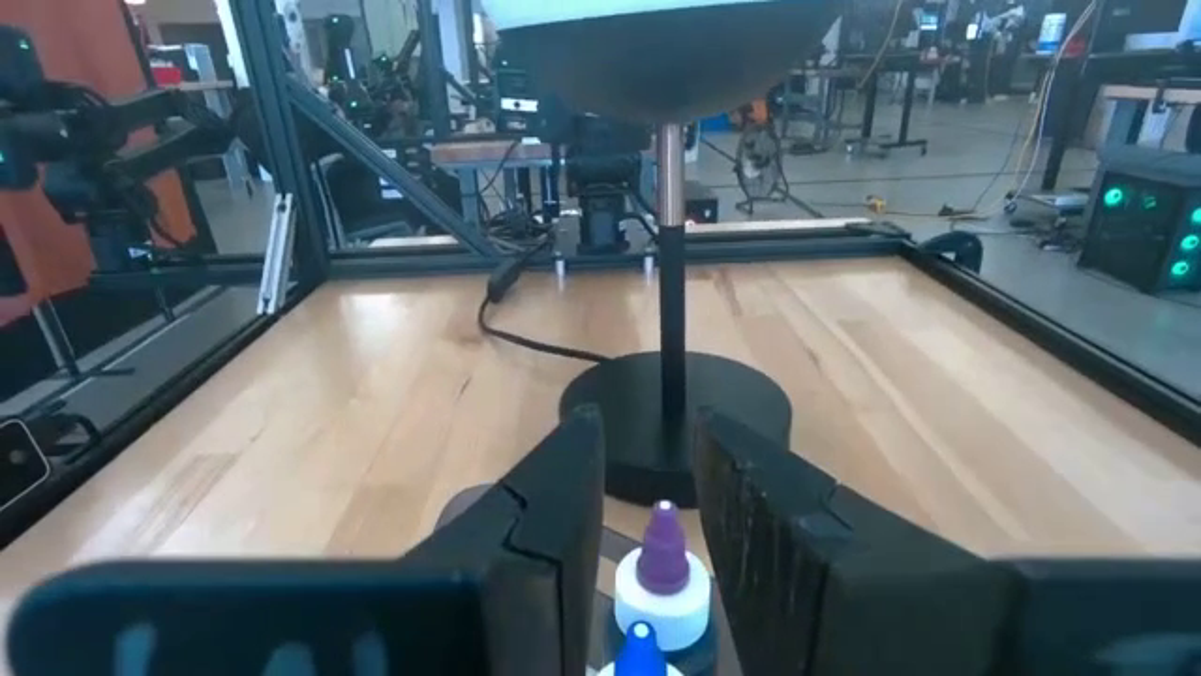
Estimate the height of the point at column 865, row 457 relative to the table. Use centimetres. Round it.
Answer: Approximately 0 cm
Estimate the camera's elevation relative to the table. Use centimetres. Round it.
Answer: Approximately 24 cm
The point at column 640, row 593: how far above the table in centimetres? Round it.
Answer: Approximately 10 cm
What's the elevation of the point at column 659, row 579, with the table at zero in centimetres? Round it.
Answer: Approximately 10 cm
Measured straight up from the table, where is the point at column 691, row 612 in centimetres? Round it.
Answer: Approximately 9 cm
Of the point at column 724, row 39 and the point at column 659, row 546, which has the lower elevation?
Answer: The point at column 659, row 546
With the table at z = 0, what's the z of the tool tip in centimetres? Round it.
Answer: Approximately 17 cm
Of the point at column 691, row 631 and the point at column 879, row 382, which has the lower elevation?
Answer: The point at column 879, row 382
